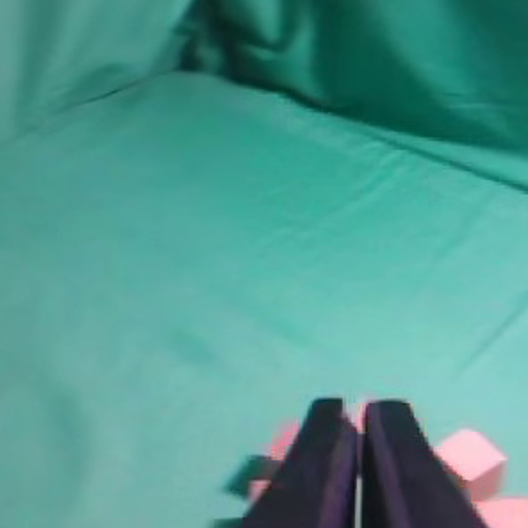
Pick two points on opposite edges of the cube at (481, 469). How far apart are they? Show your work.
Physical span ≈ 4.1 cm
Edges: (449, 437), (501, 489)
Span in the image = sqrt((501 - 449)^2 + (489 - 437)^2) = 74 px
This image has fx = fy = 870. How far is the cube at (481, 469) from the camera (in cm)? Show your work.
Distance = focal length * physical span / span in the image = 870 * 4.1 / 74 = 48.2 cm
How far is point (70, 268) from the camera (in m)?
0.739
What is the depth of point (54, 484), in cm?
53.5
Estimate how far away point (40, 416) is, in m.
0.586
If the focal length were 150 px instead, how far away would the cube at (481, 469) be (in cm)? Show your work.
Distance = focal length * physical span / span in the image = 150 * 4.1 / 74 = 8.3 cm
